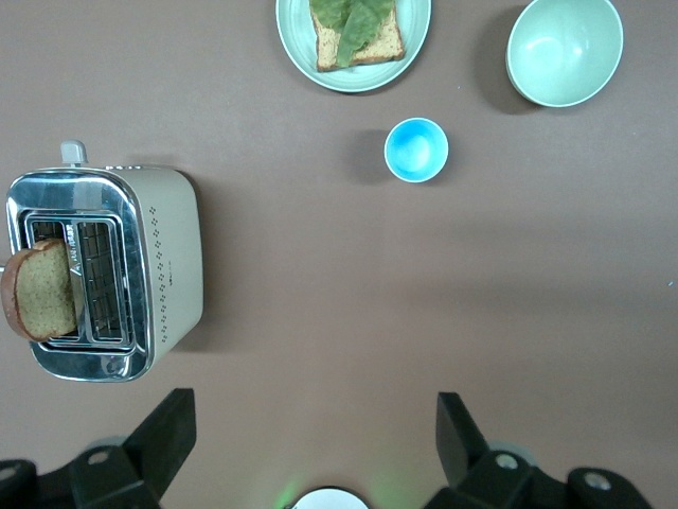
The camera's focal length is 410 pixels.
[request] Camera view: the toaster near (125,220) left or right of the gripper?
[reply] left
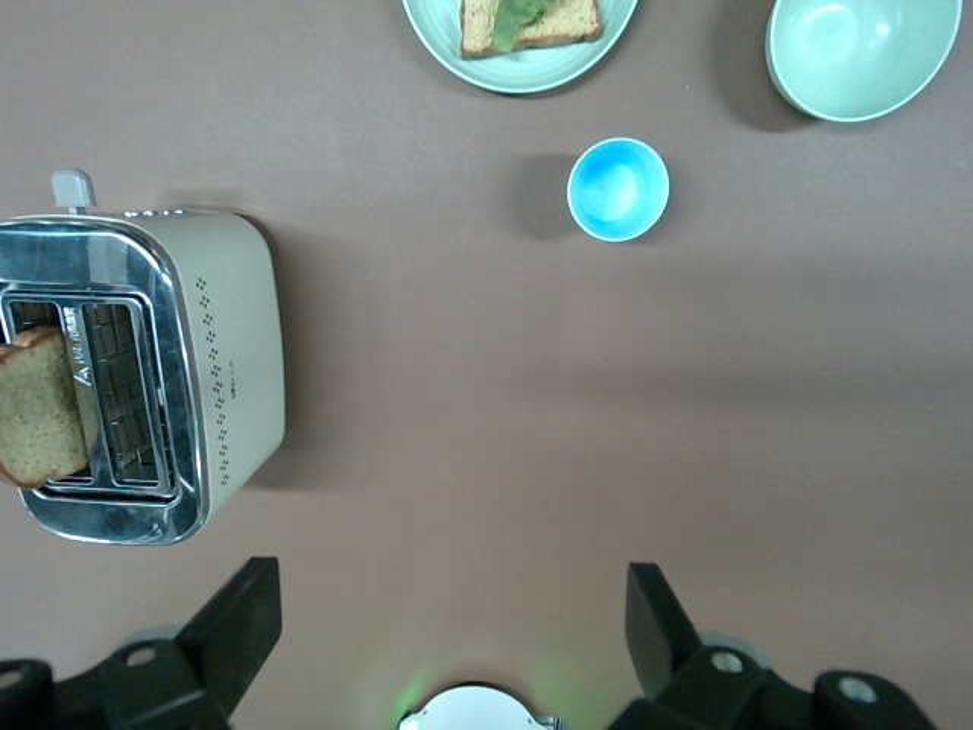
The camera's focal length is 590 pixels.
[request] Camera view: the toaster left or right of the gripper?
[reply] left
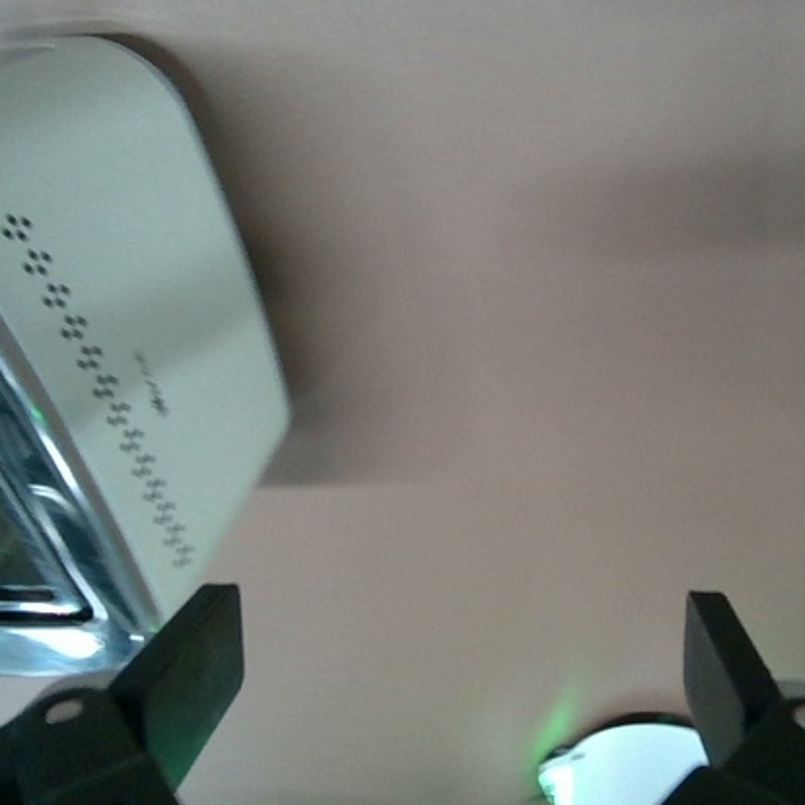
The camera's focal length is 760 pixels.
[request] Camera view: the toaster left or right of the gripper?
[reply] left
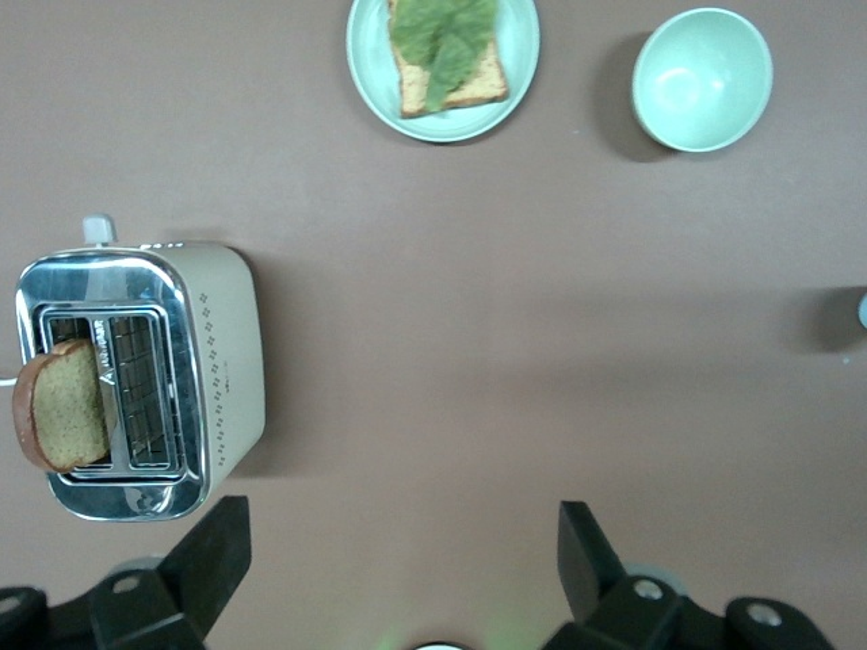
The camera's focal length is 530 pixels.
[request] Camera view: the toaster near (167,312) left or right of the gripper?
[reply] left
